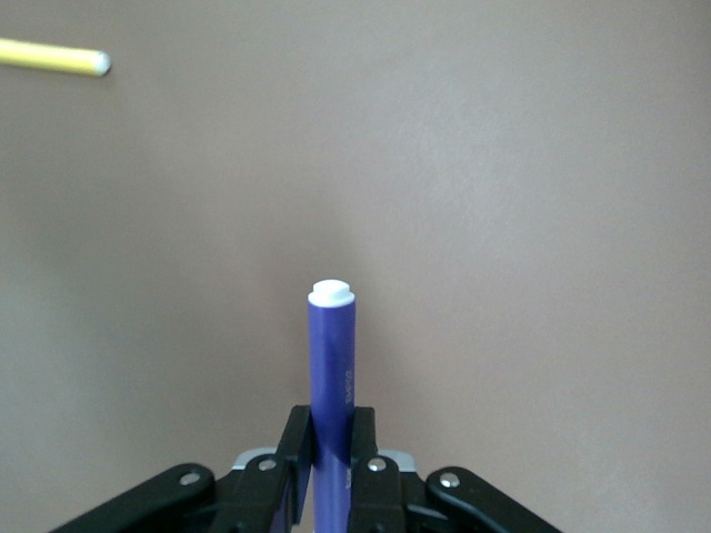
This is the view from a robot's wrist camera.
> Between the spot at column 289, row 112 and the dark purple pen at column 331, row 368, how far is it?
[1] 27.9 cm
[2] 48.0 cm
1
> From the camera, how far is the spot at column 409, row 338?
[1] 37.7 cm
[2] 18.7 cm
1
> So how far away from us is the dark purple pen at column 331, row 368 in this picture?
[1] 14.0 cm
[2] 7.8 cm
1
